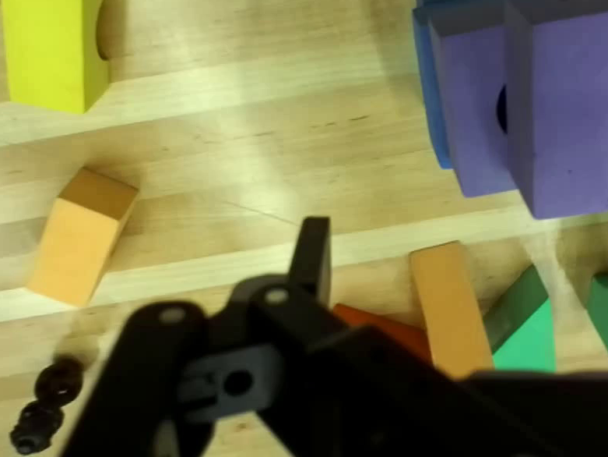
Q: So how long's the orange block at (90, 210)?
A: approximately 8.3 cm
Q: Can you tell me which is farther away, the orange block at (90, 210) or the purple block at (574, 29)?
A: the orange block
